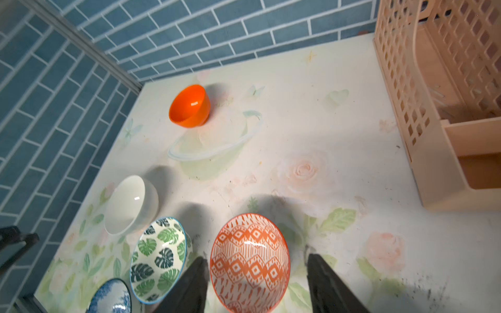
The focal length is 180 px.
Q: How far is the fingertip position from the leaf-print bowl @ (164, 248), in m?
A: 0.33 m
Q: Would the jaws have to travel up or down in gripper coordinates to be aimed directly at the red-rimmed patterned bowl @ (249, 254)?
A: down
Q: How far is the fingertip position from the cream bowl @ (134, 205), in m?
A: 0.43 m
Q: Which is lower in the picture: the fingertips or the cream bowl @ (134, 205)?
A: the fingertips
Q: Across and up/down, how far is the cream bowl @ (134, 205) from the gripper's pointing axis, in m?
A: 0.28 m left, 0.19 m down
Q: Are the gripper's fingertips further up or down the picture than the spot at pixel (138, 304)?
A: up
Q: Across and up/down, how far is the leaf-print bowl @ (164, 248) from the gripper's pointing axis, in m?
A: 0.18 m left, 0.21 m down
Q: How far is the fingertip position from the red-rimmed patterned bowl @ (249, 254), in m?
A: 0.21 m
